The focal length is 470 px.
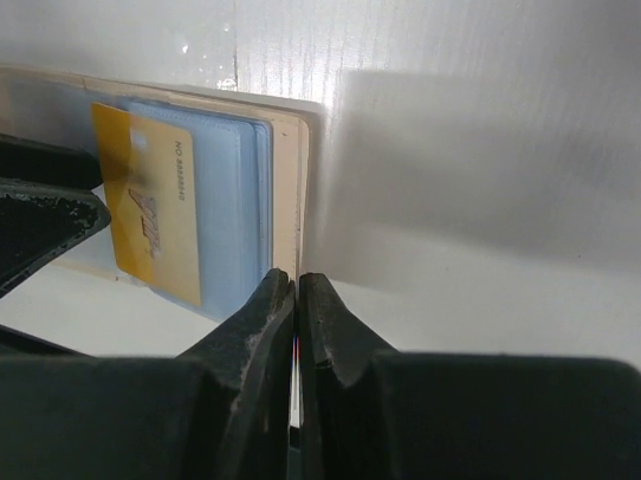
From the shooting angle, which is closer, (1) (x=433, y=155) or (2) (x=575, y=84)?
(2) (x=575, y=84)

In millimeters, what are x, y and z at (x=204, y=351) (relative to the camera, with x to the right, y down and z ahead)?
(-21, 20, 82)

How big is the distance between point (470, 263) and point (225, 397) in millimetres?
153

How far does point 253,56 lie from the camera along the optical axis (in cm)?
16.2

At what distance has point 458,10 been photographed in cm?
13.8

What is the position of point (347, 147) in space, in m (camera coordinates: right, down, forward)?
(0.010, -0.034, 0.170)

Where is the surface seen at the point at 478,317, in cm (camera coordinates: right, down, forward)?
(6.4, 3.1, 19.1)

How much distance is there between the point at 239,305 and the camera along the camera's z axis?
0.684 ft

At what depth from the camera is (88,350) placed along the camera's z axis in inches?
11.22

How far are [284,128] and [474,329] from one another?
112 mm

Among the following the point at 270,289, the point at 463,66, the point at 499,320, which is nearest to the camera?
the point at 270,289

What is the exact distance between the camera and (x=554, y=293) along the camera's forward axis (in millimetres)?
176

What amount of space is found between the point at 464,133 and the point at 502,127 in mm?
12

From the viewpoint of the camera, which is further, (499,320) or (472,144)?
(499,320)

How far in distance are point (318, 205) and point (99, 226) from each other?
3.29 inches

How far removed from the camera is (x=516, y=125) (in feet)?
0.491

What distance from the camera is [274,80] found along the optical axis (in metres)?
0.165

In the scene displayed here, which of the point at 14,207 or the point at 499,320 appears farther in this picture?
the point at 499,320

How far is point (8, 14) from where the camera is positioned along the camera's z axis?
0.594ft

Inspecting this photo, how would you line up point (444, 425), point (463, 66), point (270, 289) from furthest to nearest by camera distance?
point (463, 66) → point (270, 289) → point (444, 425)

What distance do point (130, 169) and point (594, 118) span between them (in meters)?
0.171

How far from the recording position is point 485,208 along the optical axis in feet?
0.546
